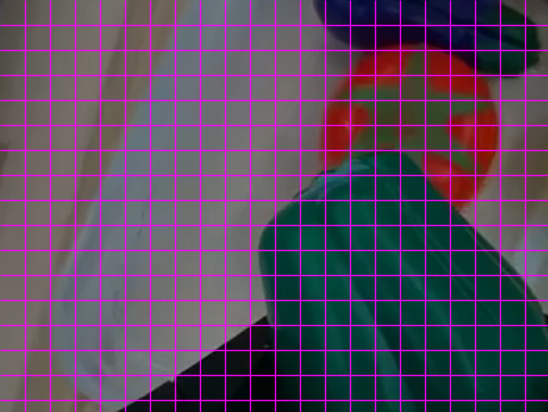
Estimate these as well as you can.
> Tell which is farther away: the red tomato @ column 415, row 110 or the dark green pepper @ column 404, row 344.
the red tomato
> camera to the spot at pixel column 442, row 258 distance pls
2.7 in
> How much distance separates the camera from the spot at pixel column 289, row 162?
7.6 in
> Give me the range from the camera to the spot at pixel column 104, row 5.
7.6 in
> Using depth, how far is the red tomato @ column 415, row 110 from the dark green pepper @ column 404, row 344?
3.5 in
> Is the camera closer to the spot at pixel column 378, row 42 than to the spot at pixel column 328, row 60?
yes
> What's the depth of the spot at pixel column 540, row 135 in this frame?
7.4 in
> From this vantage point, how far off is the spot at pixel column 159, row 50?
7.6 in
